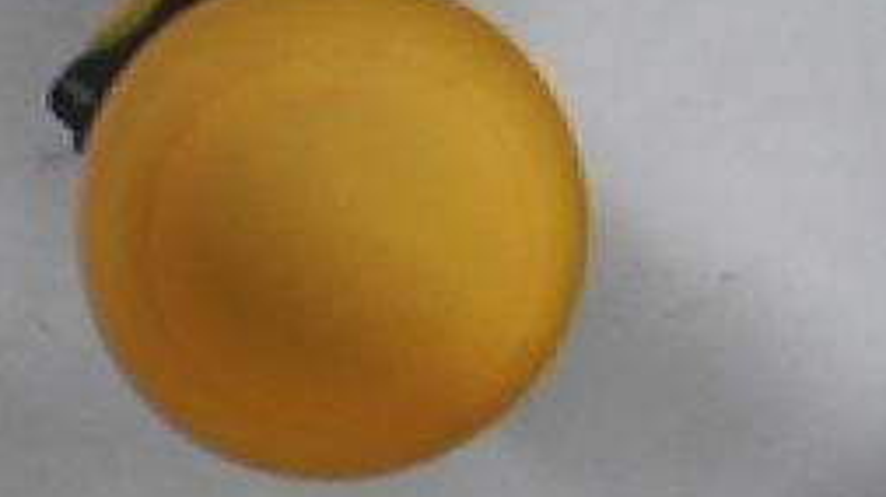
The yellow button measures 3.8 centimetres across.
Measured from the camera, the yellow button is 12.4 centimetres away.
